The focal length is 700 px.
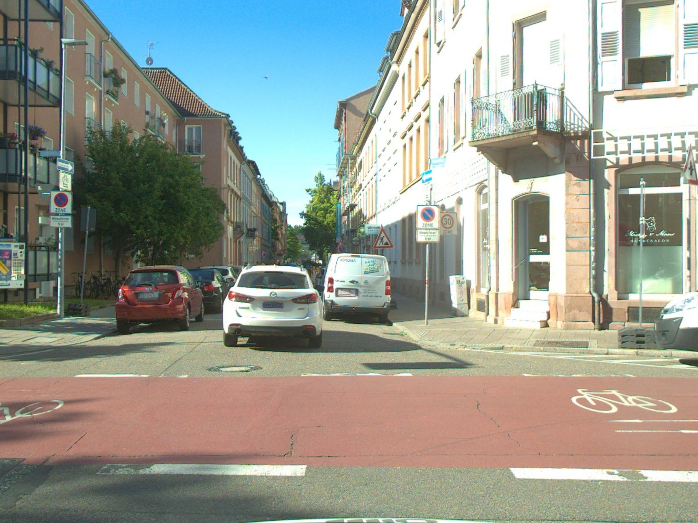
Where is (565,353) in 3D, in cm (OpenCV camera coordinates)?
(379, 153, 1237)

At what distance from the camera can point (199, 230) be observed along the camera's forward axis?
31.1 meters

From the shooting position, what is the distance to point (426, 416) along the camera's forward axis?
6746mm

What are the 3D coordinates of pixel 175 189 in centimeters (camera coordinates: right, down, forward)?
(-729, -289, 2946)

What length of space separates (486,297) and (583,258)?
3710 millimetres

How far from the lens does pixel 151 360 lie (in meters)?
10.9

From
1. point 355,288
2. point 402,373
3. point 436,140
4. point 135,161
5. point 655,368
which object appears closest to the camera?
point 402,373

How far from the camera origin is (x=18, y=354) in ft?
40.2

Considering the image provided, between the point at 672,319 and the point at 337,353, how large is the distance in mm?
5302

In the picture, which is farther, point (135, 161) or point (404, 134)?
point (404, 134)

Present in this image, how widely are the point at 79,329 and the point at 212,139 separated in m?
40.2

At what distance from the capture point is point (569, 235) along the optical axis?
1594 centimetres

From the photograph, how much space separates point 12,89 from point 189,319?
10029mm

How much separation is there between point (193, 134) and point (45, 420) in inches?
1994

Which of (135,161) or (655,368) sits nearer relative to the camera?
(655,368)

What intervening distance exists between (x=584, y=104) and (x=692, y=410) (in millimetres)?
10227

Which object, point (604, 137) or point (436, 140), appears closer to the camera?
point (604, 137)

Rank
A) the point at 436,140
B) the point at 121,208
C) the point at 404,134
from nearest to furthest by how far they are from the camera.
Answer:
1. the point at 436,140
2. the point at 121,208
3. the point at 404,134

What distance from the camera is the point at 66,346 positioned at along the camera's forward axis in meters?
13.8

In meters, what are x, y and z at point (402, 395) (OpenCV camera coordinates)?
(0.58, 1.42, 7.80)

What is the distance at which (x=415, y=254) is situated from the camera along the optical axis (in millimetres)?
31457

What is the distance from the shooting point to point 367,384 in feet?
27.6

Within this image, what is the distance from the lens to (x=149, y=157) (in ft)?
103
